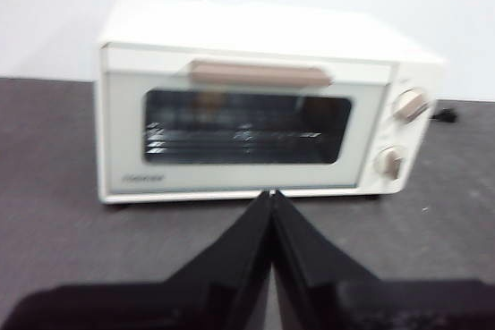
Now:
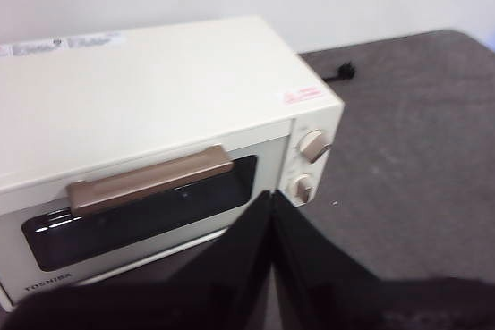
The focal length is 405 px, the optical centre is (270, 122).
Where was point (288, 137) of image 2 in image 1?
[387, 87]
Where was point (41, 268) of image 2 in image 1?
[143, 158]
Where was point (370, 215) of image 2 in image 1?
[465, 227]
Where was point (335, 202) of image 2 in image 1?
[425, 208]
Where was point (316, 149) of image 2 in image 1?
[414, 107]
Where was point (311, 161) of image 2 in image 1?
[408, 119]
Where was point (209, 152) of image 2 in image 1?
[312, 71]
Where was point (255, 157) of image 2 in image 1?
[350, 103]
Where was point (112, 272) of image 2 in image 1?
[197, 194]
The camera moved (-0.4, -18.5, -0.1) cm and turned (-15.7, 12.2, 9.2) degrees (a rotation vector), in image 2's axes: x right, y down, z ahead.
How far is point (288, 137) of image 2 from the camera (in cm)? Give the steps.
Same point in image 1: (387, 87)
Lens distortion: small
With the camera's turn undone = (387, 87) rotated by (15.7, -12.2, -9.2) degrees = (286, -39)
Disparity in y = -39 - 137 = -176 px
Pixels from centre = -39 - 122 = -161 px
Depth = (focal length × move down - pixels from centre × move ahead) / disparity = (405 × (-18.5) - (-161) × (-0.1)) / (-176) = (-7492.5 - 16.1) / (-176) = -7508.6 / (-176) = 42.7 cm
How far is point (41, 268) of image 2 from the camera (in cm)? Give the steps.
Same point in image 1: (143, 158)
Lens distortion: small
With the camera's turn undone = (143, 158) rotated by (15.7, -12.2, -9.2) degrees = (38, 74)
Disparity in y = 74 - 268 = -194 px
Pixels from centre = 74 - 122 = -48 px
Depth = (focal length × move down - pixels from centre × move ahead) / disparity = (405 × (-18.5) - (-48) × (-0.1)) / (-194) = (-7492.5 - 4.8) / (-194) = -7497.3 / (-194) = 38.6 cm
